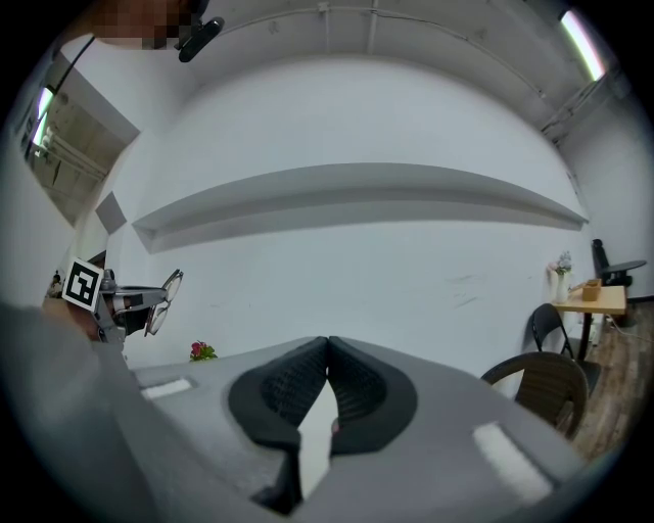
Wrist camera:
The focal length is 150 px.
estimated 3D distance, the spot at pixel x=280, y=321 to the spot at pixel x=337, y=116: 87.2 centimeters
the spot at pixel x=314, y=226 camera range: 60.6 centimeters
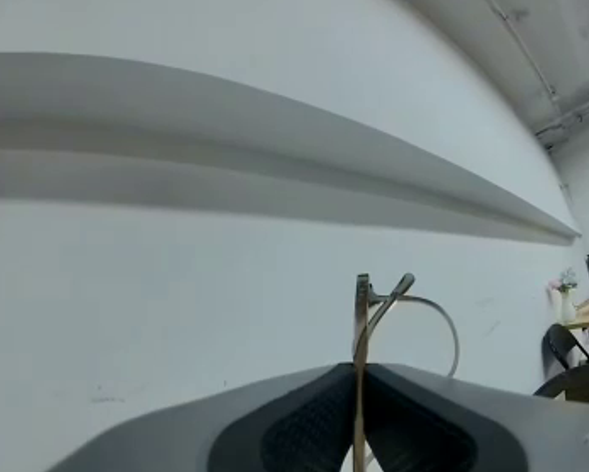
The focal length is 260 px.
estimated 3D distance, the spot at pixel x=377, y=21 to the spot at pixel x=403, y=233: 89.2 centimeters
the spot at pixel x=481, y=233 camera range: 91.2 centimeters
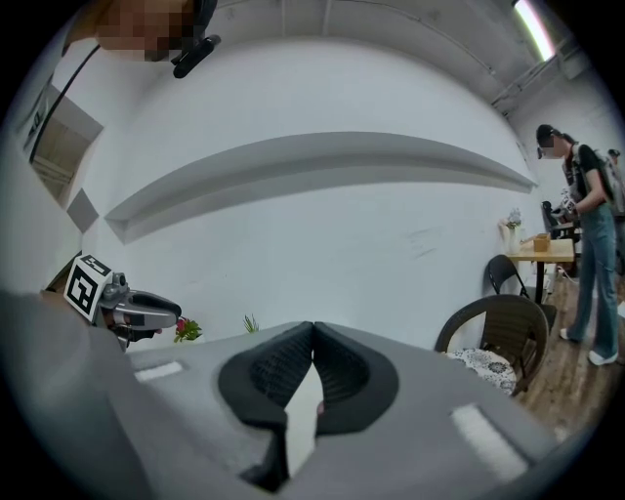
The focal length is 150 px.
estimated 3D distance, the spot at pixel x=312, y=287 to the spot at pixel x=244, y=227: 37.8 centimeters
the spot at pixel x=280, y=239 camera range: 58.6 centimeters
